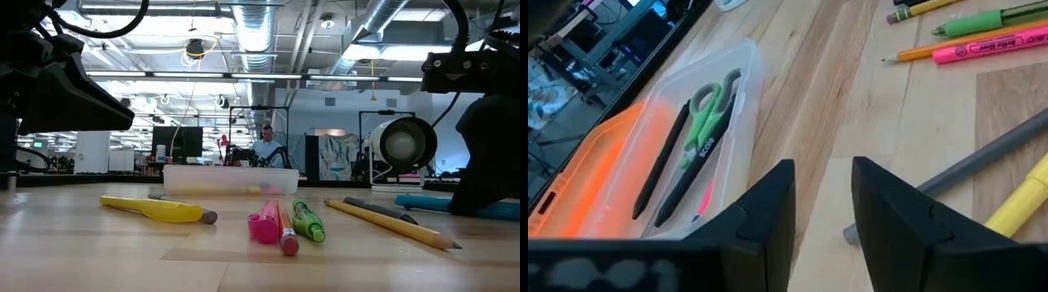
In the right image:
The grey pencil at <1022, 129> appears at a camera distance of 16.4 centimetres.
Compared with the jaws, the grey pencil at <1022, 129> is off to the right.
